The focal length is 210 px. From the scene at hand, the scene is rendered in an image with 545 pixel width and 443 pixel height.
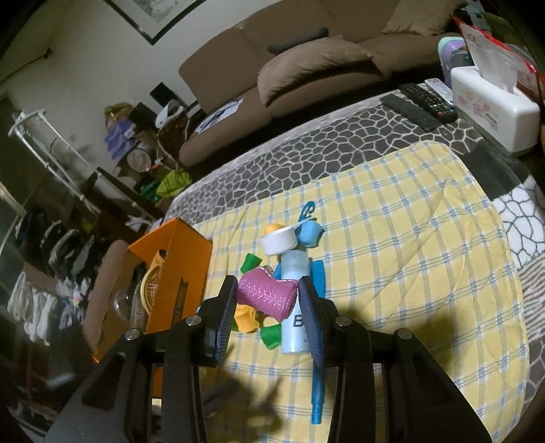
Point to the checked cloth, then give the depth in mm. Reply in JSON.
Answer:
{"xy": [392, 239], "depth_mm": 206}

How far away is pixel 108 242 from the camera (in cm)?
87.8

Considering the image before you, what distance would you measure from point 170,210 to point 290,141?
0.436m

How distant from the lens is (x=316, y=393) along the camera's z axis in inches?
5.86

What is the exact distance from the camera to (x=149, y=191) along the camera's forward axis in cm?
152.5

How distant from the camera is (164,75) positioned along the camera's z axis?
1.234 meters

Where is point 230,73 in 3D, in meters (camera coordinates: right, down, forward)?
(-0.252, -1.042, 1.138)

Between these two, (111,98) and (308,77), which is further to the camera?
(111,98)

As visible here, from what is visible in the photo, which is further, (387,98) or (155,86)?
(155,86)

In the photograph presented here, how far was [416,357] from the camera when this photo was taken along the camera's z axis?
48 millimetres

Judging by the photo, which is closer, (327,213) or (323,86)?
(327,213)

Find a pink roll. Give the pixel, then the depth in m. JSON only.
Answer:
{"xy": [269, 298], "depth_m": 0.111}

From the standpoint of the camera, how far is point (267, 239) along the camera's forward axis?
246 millimetres

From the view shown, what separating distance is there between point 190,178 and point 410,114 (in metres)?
1.308

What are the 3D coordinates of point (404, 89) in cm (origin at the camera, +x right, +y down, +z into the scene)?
(30.6, -30.5, 31.7)

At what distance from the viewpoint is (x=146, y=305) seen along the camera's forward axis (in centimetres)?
24.2

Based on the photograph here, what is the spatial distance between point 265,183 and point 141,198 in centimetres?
127.7

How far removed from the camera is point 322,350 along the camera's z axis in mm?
62

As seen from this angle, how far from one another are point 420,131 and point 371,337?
354mm
